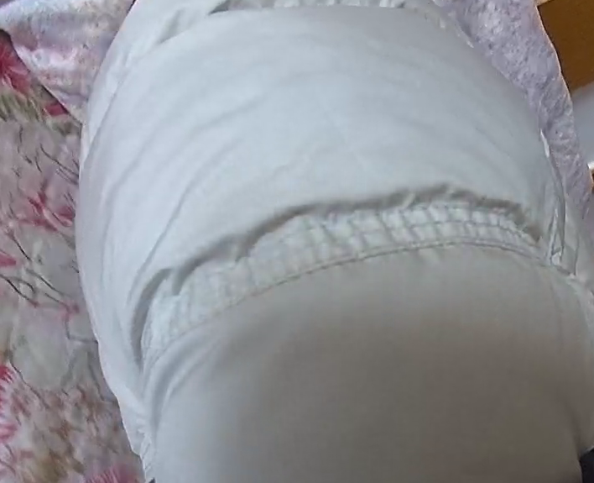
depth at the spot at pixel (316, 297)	90 mm
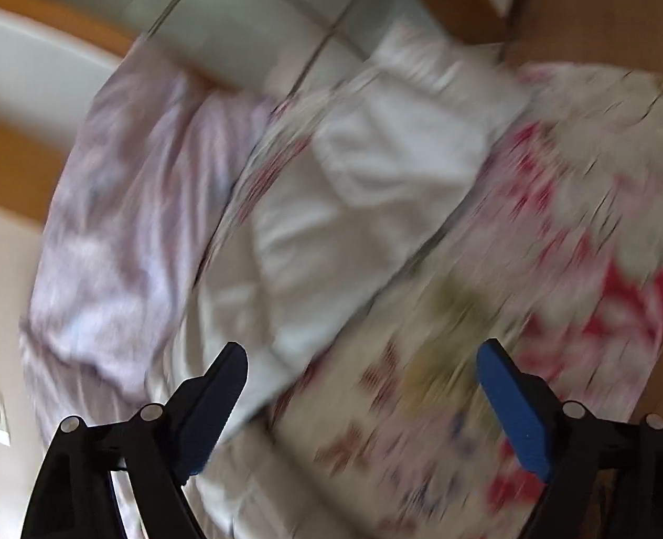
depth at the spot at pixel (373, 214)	204 mm
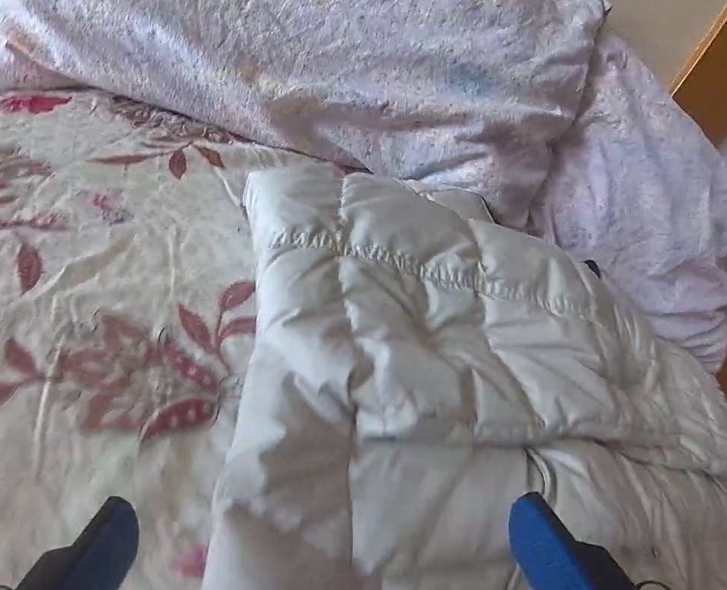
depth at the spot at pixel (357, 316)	215 mm
